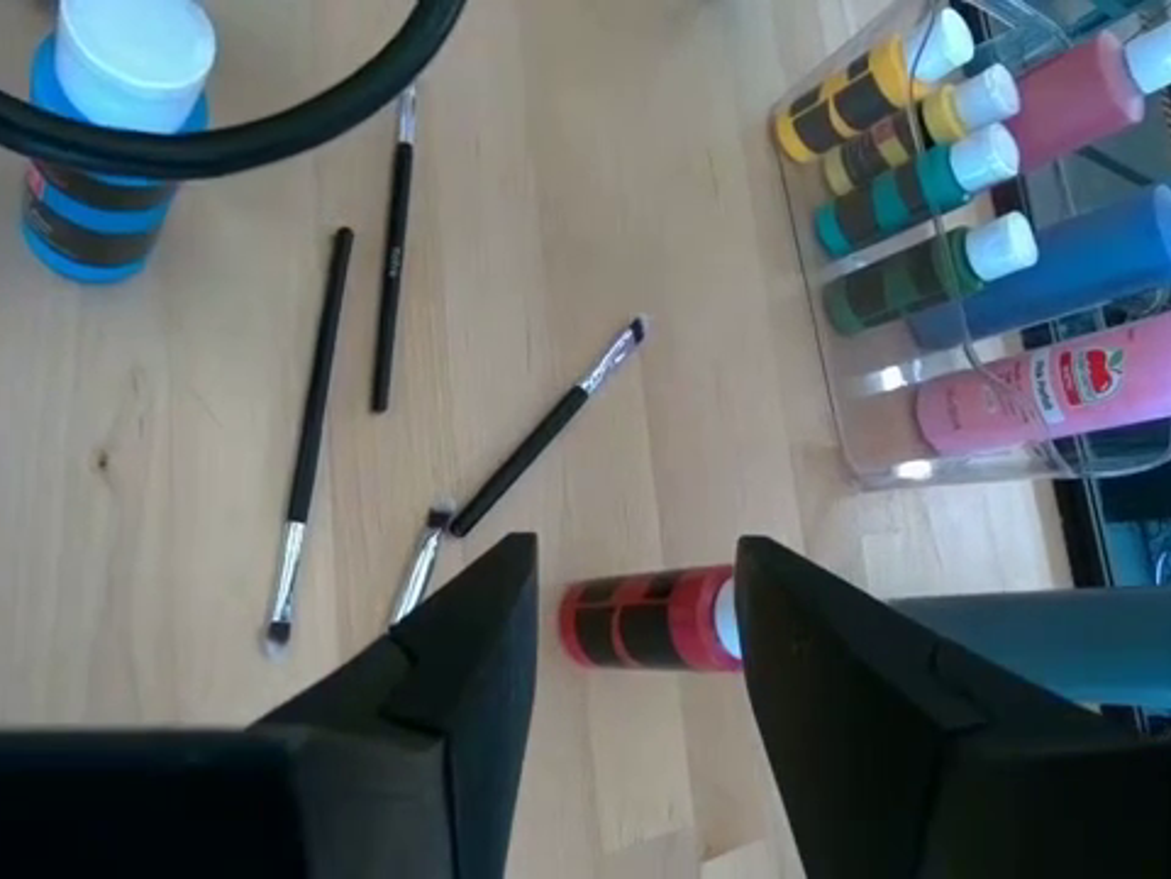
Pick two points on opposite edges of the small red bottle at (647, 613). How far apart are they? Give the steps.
Physical size ≈ 3.1 cm
Opposite edges: (644, 573), (652, 668)
Apparent size = √((652 - 644)² + (668 - 573)²) = 95 px
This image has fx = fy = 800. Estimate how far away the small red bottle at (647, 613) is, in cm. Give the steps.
Depth = focal length × physical size / apparent size = 800 × 3.1 / 95 = 26.1 cm
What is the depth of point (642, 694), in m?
0.31
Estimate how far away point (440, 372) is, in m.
0.29
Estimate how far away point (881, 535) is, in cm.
43.0
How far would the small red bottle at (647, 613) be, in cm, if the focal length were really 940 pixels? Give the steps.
Depth = focal length × physical size / apparent size = 940 × 3.1 / 95 = 30.7 cm
